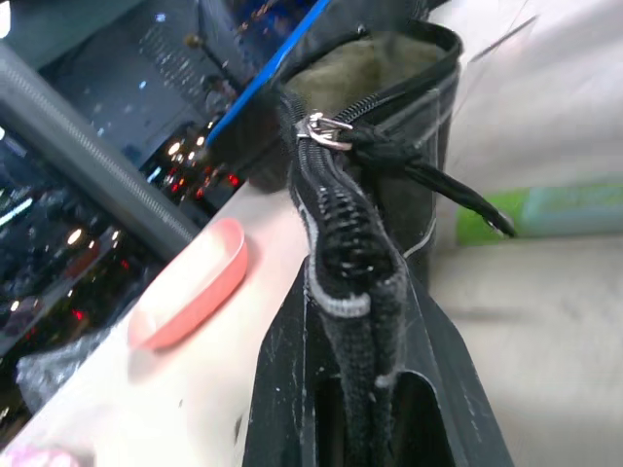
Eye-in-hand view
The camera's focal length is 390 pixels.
How far does pixel 237,114 lie from the point of view of this shot?
1: 7.3 in
2: 10.6 in
3: 15.6 in
4: 4.9 in
-> 3
How far does pixel 132,350 lie from the point of view of this shot?
1: 23.6 in
2: 15.9 in
-> 2
How far does pixel 532,31 lie from the point of view of this shot?
1: 12.9 in
2: 6.2 in
3: 27.0 in
-> 1
